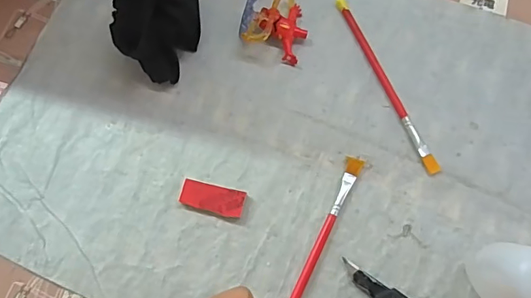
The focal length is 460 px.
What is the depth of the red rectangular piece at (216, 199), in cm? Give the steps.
Edges: (180, 191), (243, 207)
Actual size ≈ 4.5 cm
Size in pixels = √((243 - 180)² + (207 - 191)²) = 65 px
Distance = focal length · actual size / size in pixels = 460 · 4.5 / 65 = 31.8 cm
